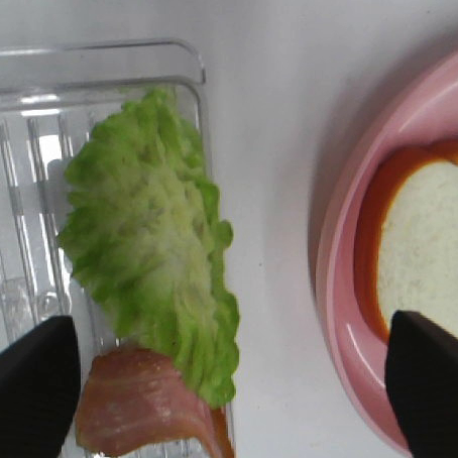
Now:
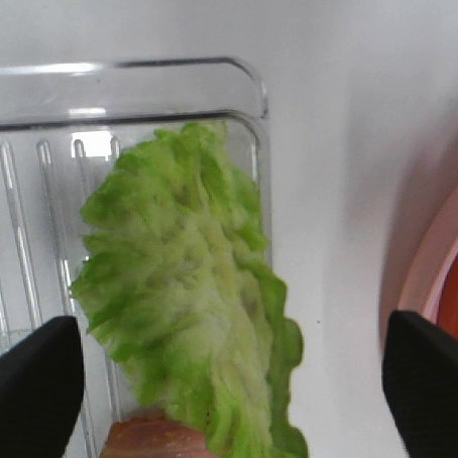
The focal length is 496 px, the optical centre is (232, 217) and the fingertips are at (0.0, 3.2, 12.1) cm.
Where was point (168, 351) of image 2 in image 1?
[139, 291]
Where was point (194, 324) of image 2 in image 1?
[159, 265]
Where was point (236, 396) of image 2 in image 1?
[193, 314]
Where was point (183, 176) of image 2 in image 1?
[145, 138]
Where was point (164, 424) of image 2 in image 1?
[137, 355]
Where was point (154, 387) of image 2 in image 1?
[128, 323]
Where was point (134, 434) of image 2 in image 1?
[112, 365]
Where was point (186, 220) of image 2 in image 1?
[148, 175]
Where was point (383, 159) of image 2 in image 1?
[301, 128]
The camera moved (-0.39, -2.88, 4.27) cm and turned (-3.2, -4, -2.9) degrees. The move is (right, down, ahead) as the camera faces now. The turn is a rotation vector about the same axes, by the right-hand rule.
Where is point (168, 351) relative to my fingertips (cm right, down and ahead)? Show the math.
In image 1: (139, 291)
Lens distortion: small
Without the rotation = (139, 291) rotated by (3.2, 4, 2.9) degrees = (172, 258)
Parallax in y = 258 - 351 = -93 px
Pixels from centre = 258 - 217 = 41 px
Depth = (focal length * move down - pixels from centre * move ahead) / parallax = (496 * (-2.88) - 41 * 4.27) / (-93) = (-1428.48 - 175.07) / (-93) = -1603.55 / (-93) = 17.2 cm
Right of the camera = (x - centre x) * depth / focal length = (168 - 232) * 17.2 / 496 = -2.2 cm
Down from the camera = (y - centre y) * depth / focal length = (351 - 217) * 17.2 / 496 = 4.6 cm
From the fingertips = (right, down, depth) - fingertips = (-2.2, 4.6, 17.2) - (0.0, 3.2, 12.1) = (-2.2, 1.4, 5.1) cm
Is that point where the fingertips would close? no
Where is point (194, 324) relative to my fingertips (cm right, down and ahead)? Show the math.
In image 1: (159, 265)
Lens distortion: small
Without the rotation = (159, 265) rotated by (3.2, 4, 2.9) degrees = (193, 234)
Parallax in y = 234 - 324 = -90 px
Pixels from centre = 234 - 217 = 17 px
Depth = (focal length * move down - pixels from centre * move ahead) / parallax = (496 * (-2.88) - 17 * 4.27) / (-90) = (-1428.48 - 72.59) / (-90) = -1501.07 / (-90) = 16.7 cm
Right of the camera = (x - centre x) * depth / focal length = (194 - 232) * 16.7 / 496 = -1.3 cm
Down from the camera = (y - centre y) * depth / focal length = (324 - 217) * 16.7 / 496 = 3.6 cm
From the fingertips = (right, down, depth) - fingertips = (-1.3, 3.6, 16.7) - (0.0, 3.2, 12.1) = (-1.3, 0.4, 4.6) cm
Is that point where the fingertips would close? no
